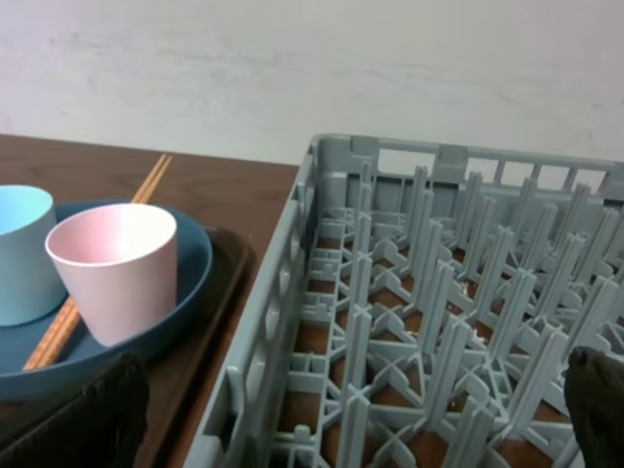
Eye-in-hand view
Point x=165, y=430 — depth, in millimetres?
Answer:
about 261 millimetres
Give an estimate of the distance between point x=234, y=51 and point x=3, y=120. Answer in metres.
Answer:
about 0.374 metres
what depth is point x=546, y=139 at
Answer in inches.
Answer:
about 20.9 inches
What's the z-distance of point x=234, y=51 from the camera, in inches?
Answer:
about 21.4 inches
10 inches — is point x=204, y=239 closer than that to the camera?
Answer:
no
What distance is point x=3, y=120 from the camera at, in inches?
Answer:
about 25.6 inches
